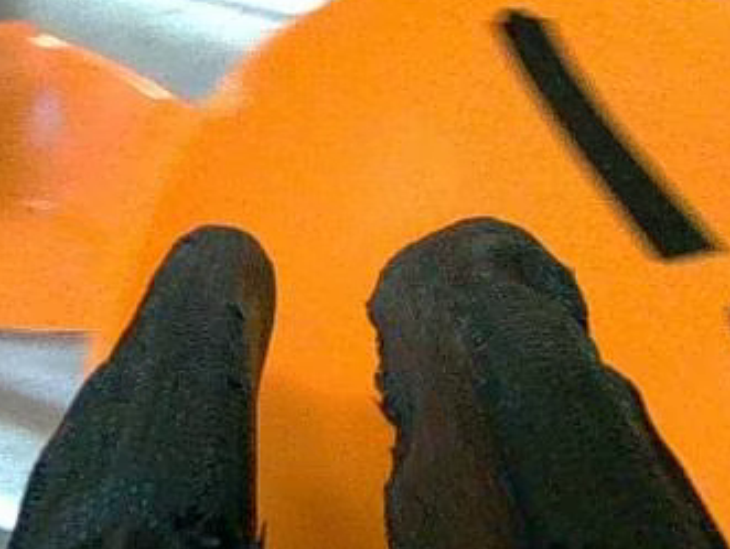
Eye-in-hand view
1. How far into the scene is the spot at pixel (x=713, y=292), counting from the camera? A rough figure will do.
Around 18 cm.
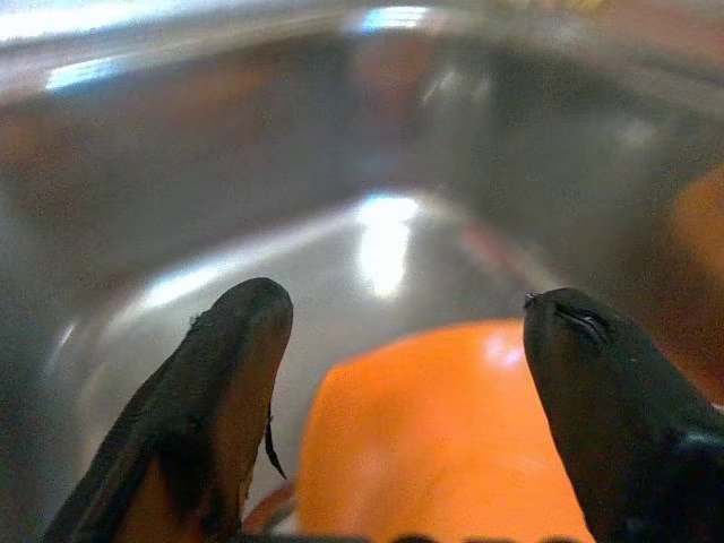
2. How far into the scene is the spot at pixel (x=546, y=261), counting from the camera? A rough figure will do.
Around 33 cm.
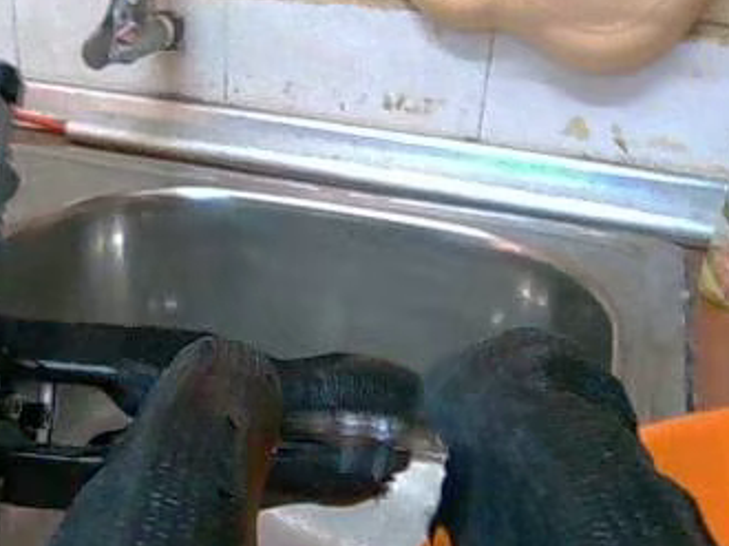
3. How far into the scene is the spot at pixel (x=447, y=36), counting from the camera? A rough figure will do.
Around 58 cm.
